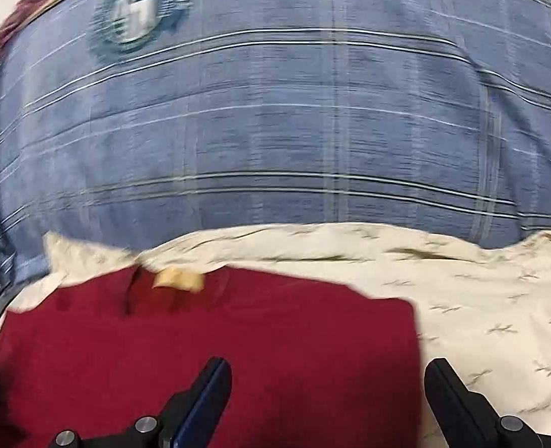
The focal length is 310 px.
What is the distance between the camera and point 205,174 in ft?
1.03

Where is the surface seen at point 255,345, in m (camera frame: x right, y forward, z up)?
(-0.015, 0.196, -0.080)

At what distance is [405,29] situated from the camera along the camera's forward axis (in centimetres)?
23.9

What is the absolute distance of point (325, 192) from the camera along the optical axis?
295 mm

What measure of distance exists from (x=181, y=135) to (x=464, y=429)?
0.33m

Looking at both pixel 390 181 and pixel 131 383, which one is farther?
pixel 390 181

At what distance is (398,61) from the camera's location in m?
0.25

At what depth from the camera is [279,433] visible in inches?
5.54

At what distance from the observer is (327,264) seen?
0.971 ft

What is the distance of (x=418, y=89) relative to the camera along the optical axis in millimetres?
252

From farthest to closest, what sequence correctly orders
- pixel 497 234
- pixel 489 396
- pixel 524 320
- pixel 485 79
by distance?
1. pixel 497 234
2. pixel 485 79
3. pixel 524 320
4. pixel 489 396

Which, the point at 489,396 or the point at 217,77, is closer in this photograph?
the point at 489,396

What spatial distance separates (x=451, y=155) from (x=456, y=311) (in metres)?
0.14

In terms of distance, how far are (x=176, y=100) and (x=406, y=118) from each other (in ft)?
0.76

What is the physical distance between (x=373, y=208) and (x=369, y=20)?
0.19m

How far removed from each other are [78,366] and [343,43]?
363 mm

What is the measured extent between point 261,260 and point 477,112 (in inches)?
10.15

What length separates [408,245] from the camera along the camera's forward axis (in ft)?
0.93

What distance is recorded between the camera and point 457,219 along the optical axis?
0.27 metres

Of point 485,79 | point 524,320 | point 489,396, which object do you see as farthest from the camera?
point 485,79

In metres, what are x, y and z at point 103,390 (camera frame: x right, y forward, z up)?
(-0.128, 0.173, -0.109)

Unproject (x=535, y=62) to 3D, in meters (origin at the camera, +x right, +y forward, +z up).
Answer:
(0.260, 0.211, 0.192)

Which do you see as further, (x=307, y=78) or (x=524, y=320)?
(x=307, y=78)
